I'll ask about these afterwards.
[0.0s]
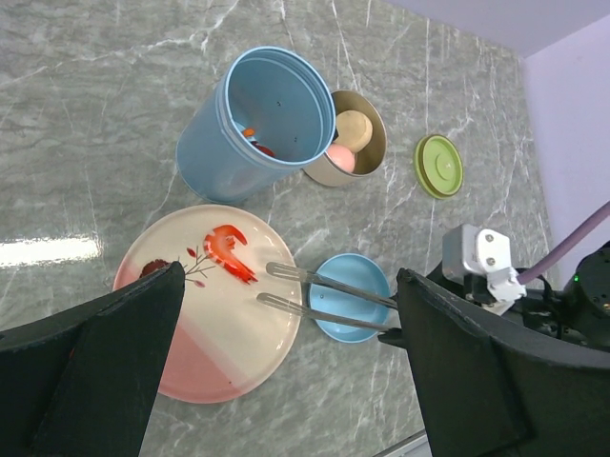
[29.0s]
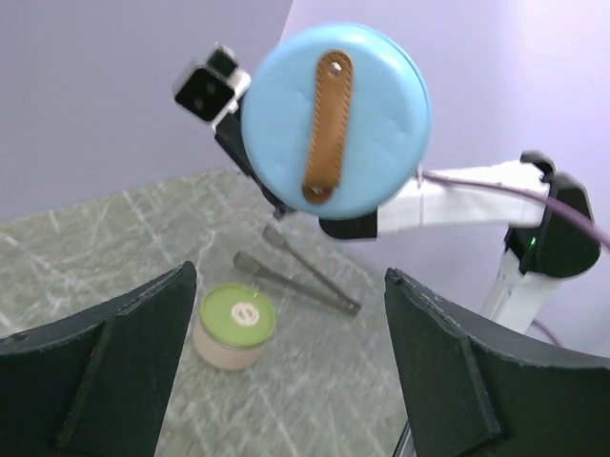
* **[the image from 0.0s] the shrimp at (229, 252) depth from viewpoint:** 16.5 in
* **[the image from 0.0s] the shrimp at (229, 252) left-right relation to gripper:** left
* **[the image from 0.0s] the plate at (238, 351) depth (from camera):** 16.2 in
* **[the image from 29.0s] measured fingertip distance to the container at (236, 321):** 16.7 in
